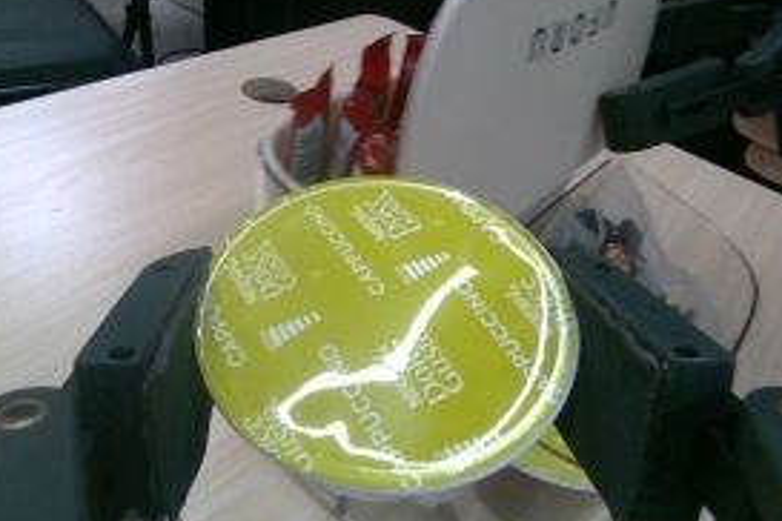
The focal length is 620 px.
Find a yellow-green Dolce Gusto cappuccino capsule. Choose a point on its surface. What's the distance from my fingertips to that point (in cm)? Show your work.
Where the fingertips would meet: pixel (368, 296), depth ~ 11.4 cm
Yellow-green Dolce Gusto cappuccino capsule: pixel (388, 319), depth ~ 8.0 cm
Forward = object depth - fingertip depth = 8.0 - 11.4 = -3.4 cm
Right of the fingertips ~ 0.0 cm
Down from the fingertips ~ 0.1 cm
Distance = sqrt(forward**2 + right**2 + down**2) = sqrt((-3.4)**2 + 0.0**2 + 0.1**2) = 3.4 cm
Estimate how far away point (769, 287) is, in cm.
41.7
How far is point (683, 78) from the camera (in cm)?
21.3
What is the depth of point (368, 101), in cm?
19.0
